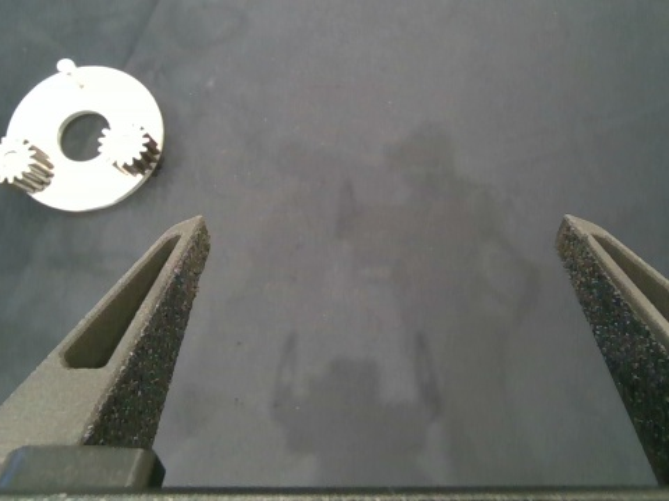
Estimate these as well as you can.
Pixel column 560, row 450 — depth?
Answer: Close to 0.352 meters.
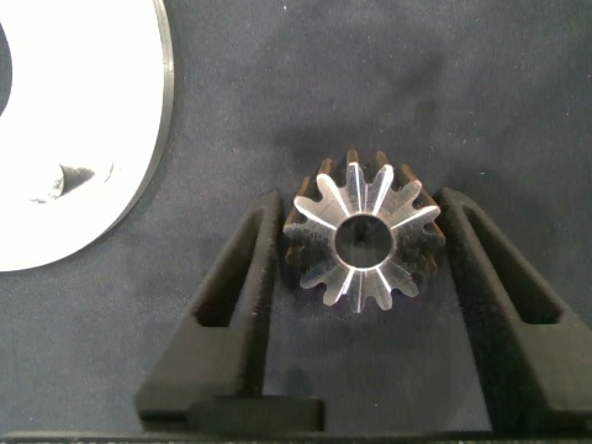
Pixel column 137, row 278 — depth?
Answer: Close to 0.147 meters.
